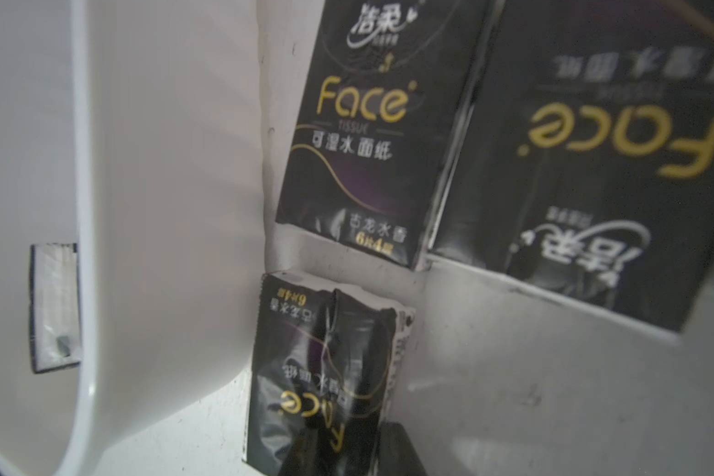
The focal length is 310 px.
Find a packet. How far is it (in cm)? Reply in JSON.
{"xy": [333, 332], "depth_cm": 8.0}
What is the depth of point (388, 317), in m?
0.077
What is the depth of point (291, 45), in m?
0.113
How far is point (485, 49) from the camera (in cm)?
6.7
